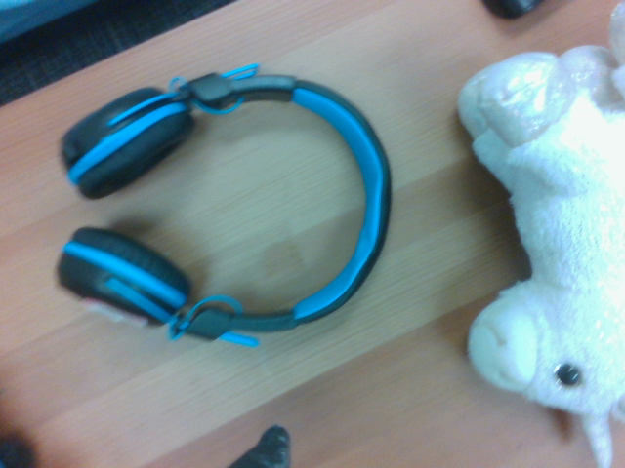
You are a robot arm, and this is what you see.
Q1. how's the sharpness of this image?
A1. soft, a bit blurry

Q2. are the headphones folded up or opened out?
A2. opened out

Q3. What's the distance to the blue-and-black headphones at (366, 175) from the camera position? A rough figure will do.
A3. 12 inches

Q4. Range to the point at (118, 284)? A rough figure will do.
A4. 11 inches

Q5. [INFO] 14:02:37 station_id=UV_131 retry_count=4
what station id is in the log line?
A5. The station id is UV_131.

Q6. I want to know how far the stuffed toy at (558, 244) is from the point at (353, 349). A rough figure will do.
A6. 5 inches

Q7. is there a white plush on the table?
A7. Yes, there's a white plush on the right side.

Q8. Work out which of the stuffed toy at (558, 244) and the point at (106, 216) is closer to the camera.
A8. the stuffed toy at (558, 244)

